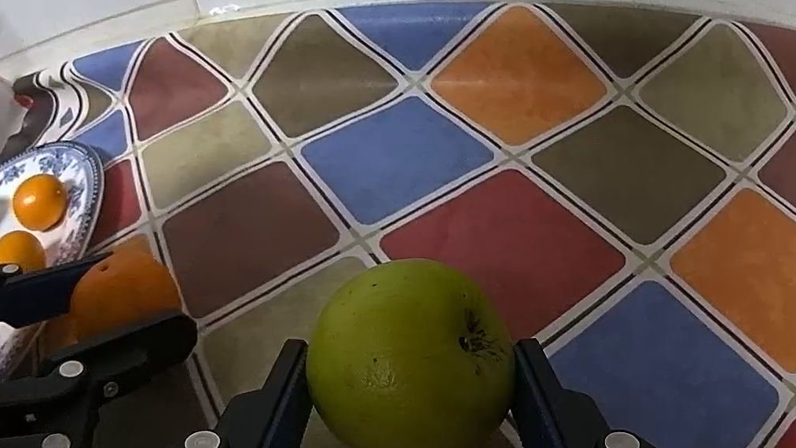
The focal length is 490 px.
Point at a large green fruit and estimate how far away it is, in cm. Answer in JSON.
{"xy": [410, 354], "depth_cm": 9.0}
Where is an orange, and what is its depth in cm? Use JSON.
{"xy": [39, 205], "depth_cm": 20.6}
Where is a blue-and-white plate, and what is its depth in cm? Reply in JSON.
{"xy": [70, 163], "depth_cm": 24.5}
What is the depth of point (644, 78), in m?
0.219
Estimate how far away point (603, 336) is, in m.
0.146
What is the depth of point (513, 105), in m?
0.232
